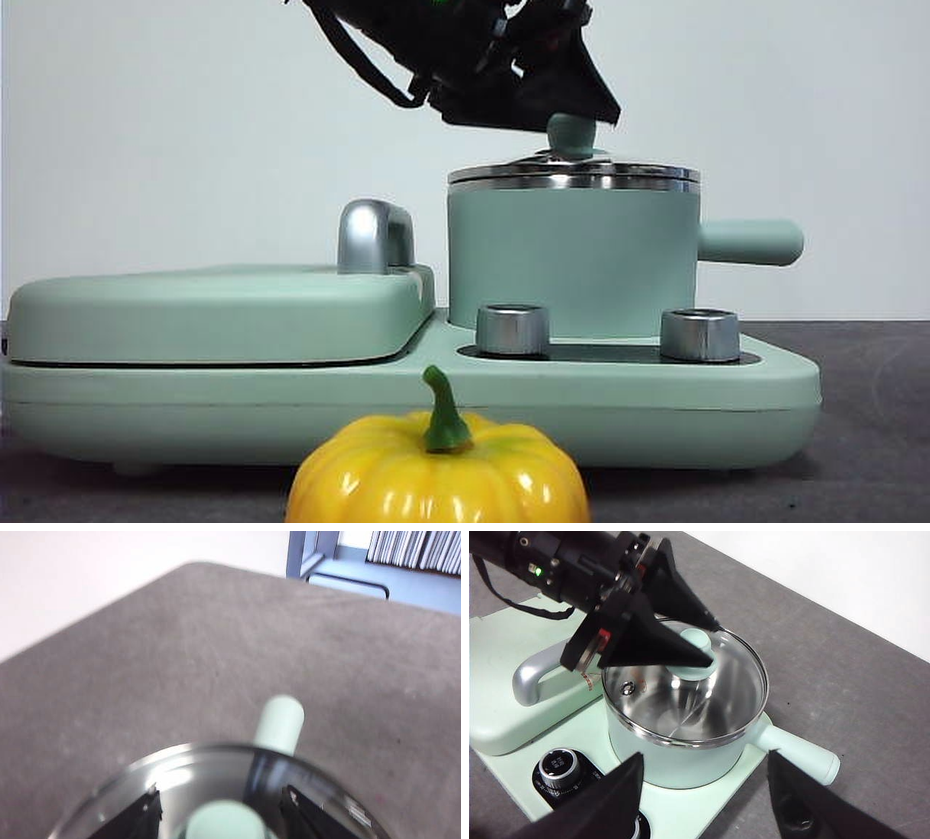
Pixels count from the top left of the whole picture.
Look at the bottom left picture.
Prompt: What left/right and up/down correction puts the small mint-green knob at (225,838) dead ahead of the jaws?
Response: Right: 0.0 cm and down: 0.6 cm

